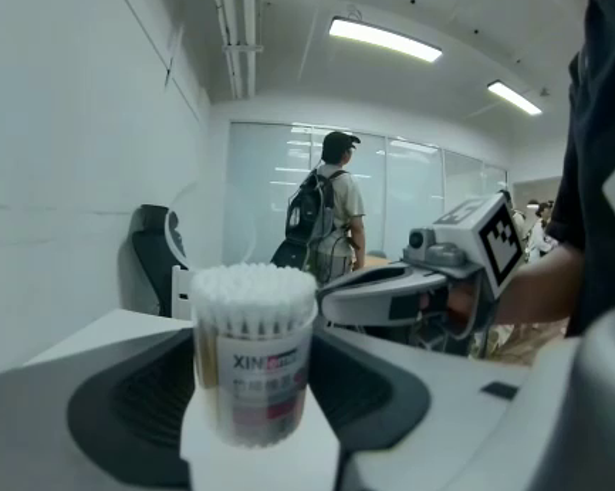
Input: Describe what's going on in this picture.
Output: A gripper with black fingers is positioned around a clear container of white cotton swabs on a white table, while a person in a cap stands near frosted glass panels and someone's arm is at the right beside another device with a black-and-white marker.
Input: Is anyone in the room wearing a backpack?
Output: Yes, a person standing in the background is wearing a dark backpack.
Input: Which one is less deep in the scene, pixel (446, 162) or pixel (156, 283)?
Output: pixel (156, 283)
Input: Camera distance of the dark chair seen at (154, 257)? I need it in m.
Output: 0.98 m
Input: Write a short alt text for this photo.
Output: A tub of cotton swabs sits between black gripper fingers in a white room with people in the background.
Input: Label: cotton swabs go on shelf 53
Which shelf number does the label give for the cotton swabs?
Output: Shelf 53
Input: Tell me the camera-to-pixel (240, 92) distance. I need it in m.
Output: 2.16 m
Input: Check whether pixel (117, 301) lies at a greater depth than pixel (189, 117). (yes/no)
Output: no
